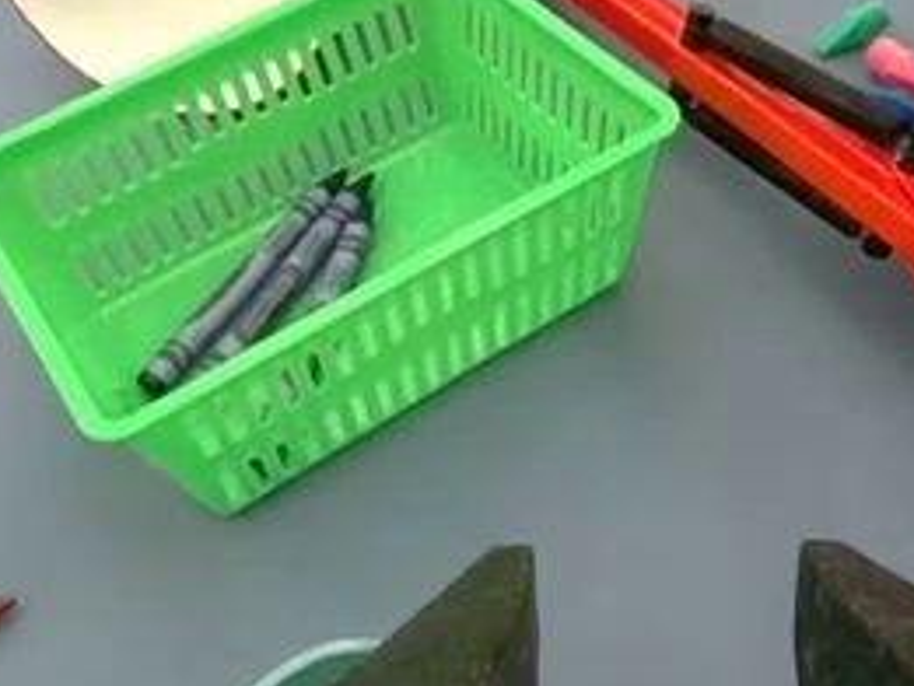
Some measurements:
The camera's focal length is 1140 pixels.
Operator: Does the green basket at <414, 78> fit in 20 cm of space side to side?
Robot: yes
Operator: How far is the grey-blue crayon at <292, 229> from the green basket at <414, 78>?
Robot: 6.1 cm
